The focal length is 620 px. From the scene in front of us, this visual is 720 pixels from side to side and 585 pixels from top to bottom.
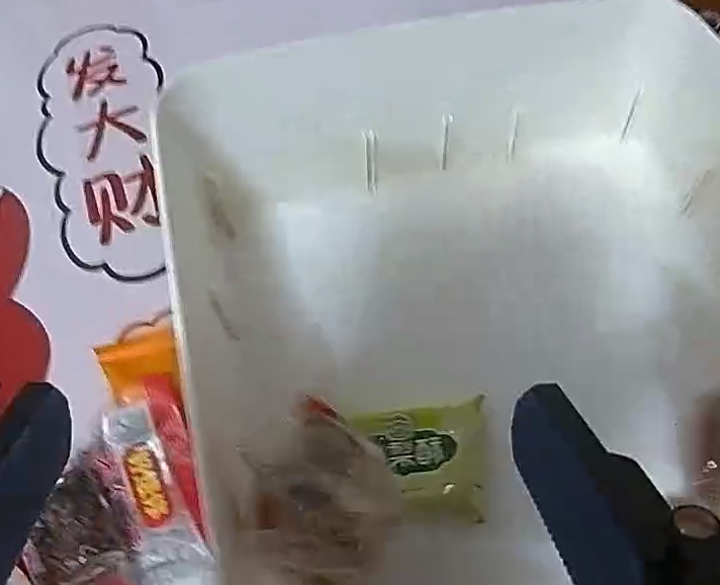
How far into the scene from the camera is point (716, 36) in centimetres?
22.9

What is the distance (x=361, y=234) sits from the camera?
0.28 metres

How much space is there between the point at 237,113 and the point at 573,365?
0.563 ft

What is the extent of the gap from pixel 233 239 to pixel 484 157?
0.420ft

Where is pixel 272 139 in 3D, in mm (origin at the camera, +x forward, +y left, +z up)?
(252, 36, 64)

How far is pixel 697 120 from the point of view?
0.26 metres

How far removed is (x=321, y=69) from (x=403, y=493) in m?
0.16

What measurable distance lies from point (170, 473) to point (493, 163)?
8.16 inches

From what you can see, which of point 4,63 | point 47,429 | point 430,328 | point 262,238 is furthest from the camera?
point 4,63

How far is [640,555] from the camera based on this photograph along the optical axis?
0.237 feet

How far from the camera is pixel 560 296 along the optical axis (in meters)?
0.27

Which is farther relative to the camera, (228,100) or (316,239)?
(316,239)

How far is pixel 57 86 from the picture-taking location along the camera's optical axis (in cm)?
34.6

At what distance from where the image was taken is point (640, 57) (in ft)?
0.87

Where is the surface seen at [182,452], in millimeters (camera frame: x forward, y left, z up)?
(203, 59, -56)

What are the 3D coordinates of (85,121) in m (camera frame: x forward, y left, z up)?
(0.328, 0.159, 0.098)

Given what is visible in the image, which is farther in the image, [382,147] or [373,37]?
[382,147]

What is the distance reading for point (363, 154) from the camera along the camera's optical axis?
275mm

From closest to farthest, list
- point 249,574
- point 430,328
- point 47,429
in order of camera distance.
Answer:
point 47,429, point 249,574, point 430,328

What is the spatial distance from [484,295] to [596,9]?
0.447ft

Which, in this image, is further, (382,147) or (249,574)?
(382,147)

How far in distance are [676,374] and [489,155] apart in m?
0.14

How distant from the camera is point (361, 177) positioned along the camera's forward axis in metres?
0.29
